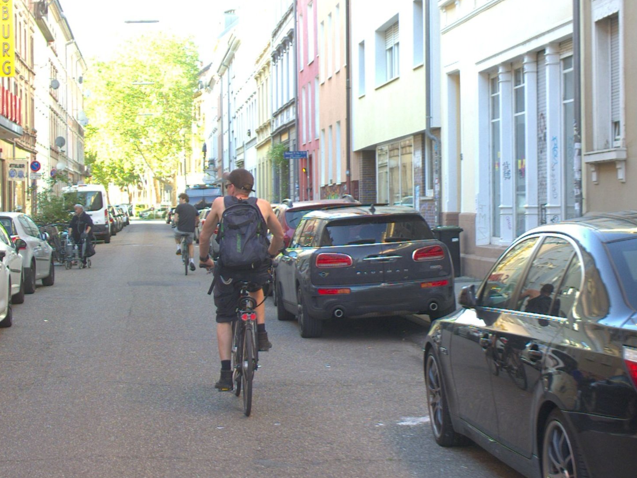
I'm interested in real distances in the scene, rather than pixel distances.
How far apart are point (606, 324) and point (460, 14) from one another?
74.5 feet

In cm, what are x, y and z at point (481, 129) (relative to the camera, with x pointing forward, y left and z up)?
(2710, -295, 198)

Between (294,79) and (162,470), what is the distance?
2231 inches

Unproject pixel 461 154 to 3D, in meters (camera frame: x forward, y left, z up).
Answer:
(28.87, -2.76, 1.63)

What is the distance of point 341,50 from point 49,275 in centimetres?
2119

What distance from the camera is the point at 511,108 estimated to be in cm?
2628

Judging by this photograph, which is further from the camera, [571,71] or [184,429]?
[571,71]

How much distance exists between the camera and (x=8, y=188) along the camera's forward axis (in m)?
58.1

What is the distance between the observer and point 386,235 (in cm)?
1675

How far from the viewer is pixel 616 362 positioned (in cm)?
595

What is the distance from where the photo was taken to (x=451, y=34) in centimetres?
2931

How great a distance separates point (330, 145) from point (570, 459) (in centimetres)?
4452

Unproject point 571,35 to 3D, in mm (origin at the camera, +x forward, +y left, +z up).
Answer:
(21103, -3575, 2856)

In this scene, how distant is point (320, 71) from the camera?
5384 cm

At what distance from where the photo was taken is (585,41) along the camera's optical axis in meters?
21.2

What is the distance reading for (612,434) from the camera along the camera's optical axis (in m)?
6.10

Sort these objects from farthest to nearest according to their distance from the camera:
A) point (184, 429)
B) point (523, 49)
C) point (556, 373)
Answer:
1. point (523, 49)
2. point (184, 429)
3. point (556, 373)

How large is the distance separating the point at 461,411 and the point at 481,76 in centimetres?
1841

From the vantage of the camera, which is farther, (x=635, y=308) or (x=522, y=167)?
(x=522, y=167)

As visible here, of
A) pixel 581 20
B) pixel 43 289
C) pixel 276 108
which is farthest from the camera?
pixel 276 108

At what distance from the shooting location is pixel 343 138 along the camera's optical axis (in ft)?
151

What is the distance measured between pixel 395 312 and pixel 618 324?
1034cm

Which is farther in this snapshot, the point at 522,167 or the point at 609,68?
the point at 522,167
